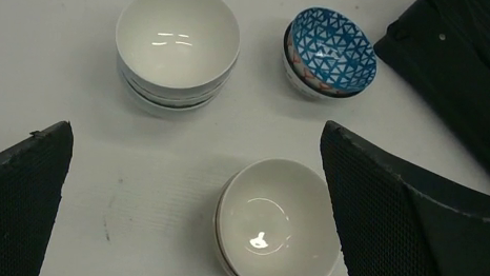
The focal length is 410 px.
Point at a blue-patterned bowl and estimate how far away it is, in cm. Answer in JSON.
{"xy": [335, 52], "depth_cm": 53.5}
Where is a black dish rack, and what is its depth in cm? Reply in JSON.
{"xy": [468, 43], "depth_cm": 49.2}
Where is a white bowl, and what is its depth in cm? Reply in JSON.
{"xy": [277, 236], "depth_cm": 40.9}
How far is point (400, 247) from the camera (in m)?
0.089
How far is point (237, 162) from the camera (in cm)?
46.2
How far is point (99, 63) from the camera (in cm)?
47.2
